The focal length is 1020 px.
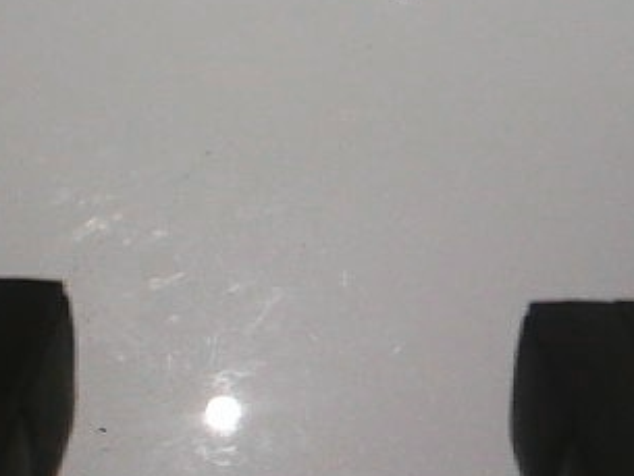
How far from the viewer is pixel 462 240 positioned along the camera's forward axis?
46.2cm

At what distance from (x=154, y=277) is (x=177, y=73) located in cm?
13.9

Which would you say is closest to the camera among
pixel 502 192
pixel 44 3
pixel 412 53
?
pixel 502 192

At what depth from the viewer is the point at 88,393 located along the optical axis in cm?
41.6

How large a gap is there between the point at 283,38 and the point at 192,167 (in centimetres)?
10.8

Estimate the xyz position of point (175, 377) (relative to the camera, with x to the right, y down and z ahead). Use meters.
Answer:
(-0.057, 0.056, 0.420)

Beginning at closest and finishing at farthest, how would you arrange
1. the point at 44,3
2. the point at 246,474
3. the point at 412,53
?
the point at 246,474, the point at 412,53, the point at 44,3

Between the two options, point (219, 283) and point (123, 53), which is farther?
point (123, 53)

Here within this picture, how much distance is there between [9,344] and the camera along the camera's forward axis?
3.92 inches

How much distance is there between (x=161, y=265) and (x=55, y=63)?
6.29 inches

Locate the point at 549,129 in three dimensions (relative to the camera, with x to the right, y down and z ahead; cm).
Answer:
(11.6, -5.4, 50.6)

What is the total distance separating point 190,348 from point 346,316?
66 mm

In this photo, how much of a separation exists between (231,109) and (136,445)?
0.191 m

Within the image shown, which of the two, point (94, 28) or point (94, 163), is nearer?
point (94, 163)

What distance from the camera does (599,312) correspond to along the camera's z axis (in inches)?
4.25

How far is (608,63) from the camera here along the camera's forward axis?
536mm

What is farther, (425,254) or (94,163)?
(94,163)

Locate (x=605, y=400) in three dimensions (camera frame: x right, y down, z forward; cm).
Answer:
(2.6, 1.4, 9.4)

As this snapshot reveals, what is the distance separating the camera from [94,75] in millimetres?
544

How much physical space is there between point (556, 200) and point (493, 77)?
0.089 m

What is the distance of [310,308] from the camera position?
1.444 ft

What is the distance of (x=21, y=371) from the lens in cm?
9.6

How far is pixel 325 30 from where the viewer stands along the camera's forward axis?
56.3 centimetres
